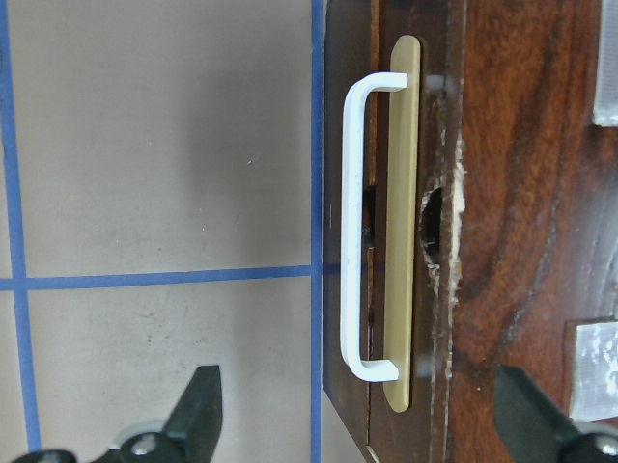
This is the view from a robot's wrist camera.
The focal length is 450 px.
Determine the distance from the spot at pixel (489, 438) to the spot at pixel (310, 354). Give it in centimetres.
21.5 centimetres
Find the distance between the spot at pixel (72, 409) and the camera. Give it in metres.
0.369 metres
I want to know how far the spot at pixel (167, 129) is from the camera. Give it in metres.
0.360 metres
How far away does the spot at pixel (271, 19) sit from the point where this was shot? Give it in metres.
0.370 metres
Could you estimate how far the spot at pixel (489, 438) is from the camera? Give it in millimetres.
216 millimetres
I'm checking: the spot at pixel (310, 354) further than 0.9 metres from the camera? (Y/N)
N
